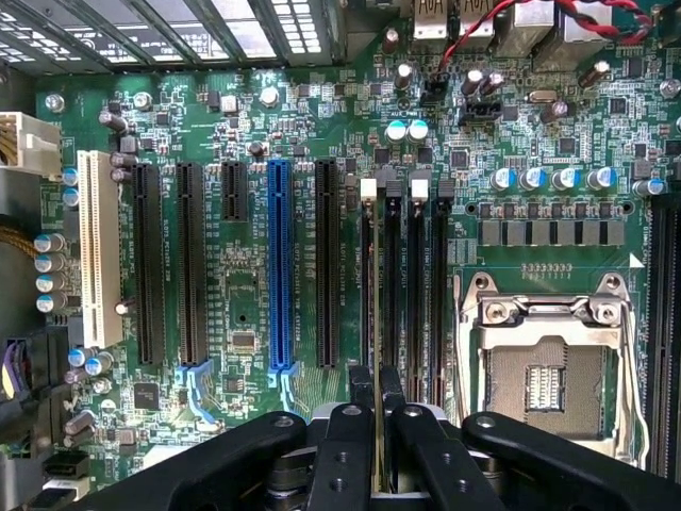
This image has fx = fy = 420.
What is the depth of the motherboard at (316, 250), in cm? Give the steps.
Real size ~ 27.5 cm
Opposite edges: (37, 262), (659, 237)
Size in the image = sqrt((659 - 37)**2 + (262 - 237)**2) = 623 px
Distance = focal length * real size / size in the image = 420 * 27.5 / 623 = 18.5 cm
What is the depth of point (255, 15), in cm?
14.2
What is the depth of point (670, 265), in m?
0.18
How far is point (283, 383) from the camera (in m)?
0.18
